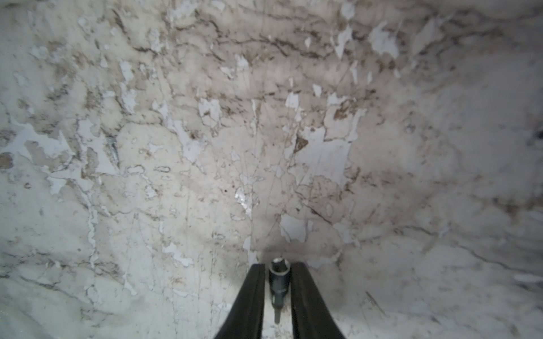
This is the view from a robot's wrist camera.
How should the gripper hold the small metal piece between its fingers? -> Gently but firmly, keeping it upright.
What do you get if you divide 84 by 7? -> Dividing 84 by 7 gives 12.
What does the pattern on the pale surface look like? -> It has irregular grey and brown veins with scattered whitish patches, like marble or worn paint.
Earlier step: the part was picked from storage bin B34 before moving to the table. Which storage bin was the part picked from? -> Bin B34.
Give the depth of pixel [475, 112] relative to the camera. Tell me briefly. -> The camera sees pixel [475, 112] at a depth of 72 mm.
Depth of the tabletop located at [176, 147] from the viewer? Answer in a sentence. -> From the viewpoint of this photo, the tabletop located at [176, 147] is 94 mm away.
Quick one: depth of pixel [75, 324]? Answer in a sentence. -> The distance between the camera and pixel [75, 324] comes out to 134 mm.
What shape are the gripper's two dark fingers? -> They are long, narrow and straight, leaning in toward each other at the top.
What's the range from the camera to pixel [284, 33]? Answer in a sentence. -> Seen from the camera, pixel [284, 33] lies at a depth of 77 mm.
